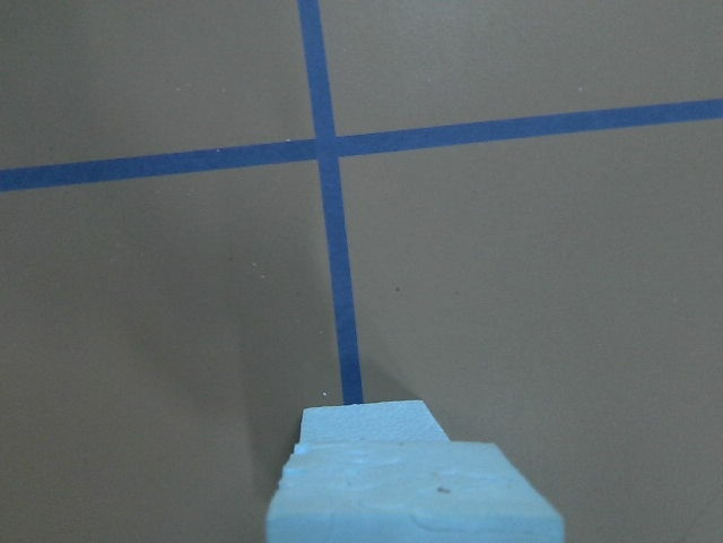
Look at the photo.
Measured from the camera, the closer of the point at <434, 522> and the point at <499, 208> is the point at <434, 522>.
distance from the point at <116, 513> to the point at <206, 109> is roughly 20 cm
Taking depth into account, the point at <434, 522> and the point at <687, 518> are 25 cm apart.
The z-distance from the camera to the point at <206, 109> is 25 cm.
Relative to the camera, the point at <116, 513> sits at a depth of 25 cm.
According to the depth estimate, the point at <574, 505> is 27 cm from the camera.
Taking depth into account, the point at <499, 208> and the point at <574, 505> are 16 cm apart.
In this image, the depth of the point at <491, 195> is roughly 27 cm.
